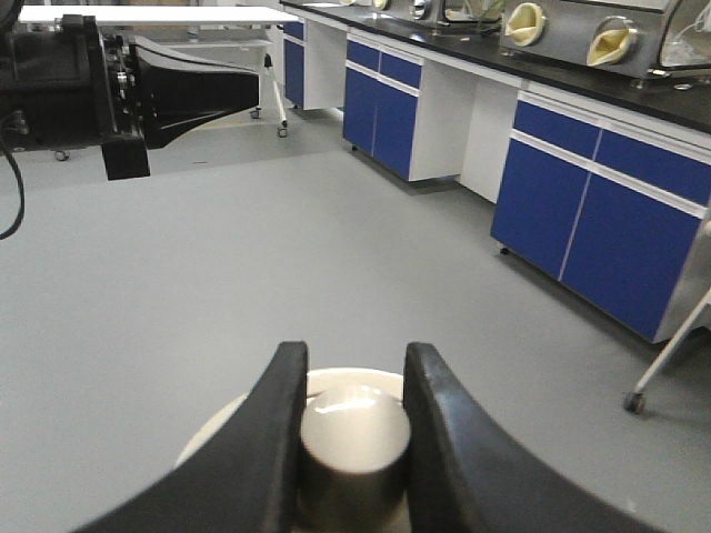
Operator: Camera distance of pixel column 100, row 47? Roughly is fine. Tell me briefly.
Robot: Roughly 29 cm from the viewpoint.
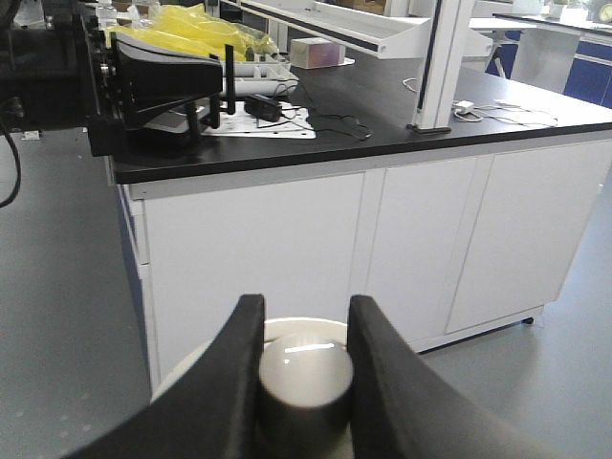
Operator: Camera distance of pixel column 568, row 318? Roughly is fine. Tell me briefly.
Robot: Roughly 182 cm from the viewpoint.
